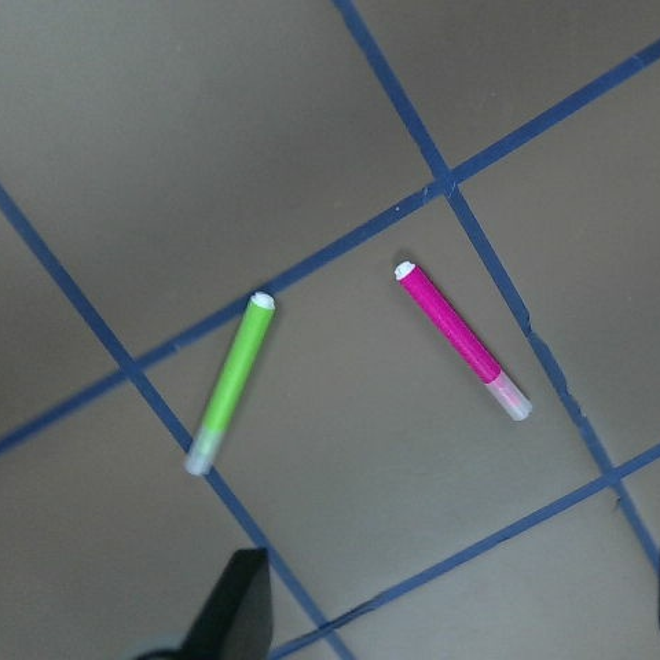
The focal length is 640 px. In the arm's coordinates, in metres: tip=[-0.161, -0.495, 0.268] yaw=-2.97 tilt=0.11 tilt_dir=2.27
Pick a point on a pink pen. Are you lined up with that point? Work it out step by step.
Pink pen: at (413, 278)
Spot straight below the gripper: (410, 336)
Gap right in the picture: about 0.002 m
Gap up in the picture: about 0.040 m
Picture right, in the arm's axes = (cos(yaw), sin(yaw)) = (cos(-2.97), sin(-2.97)) = (-0.985, -0.171)
Picture up, in the arm's axes = (-sin(yaw), cos(yaw)) = (0.171, -0.985)
Move = gap right * picture right + gap up * picture up = 0.002 * (-0.985, -0.171) + 0.040 * (0.171, -0.985) = (0.005, -0.040) m
Target = tip + move = (-0.161, -0.495) + (0.005, -0.040) = (-0.156, -0.535) m
Distance to move = sqrt(0.005^2 + (-0.040)^2) = 0.040 m
Lined up (within 0.02 m)? 0.040 >= 0.02, so no
